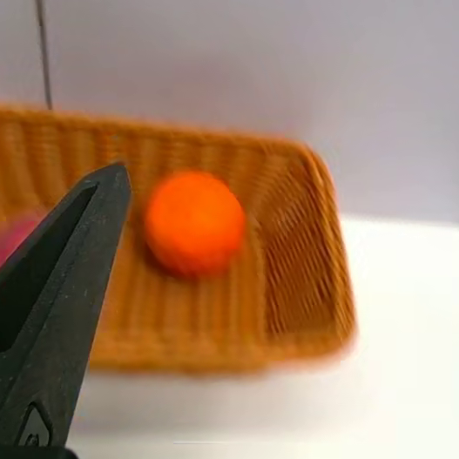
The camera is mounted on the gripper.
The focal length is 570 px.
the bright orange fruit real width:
7.0 centimetres.
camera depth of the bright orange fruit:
38.5 centimetres.
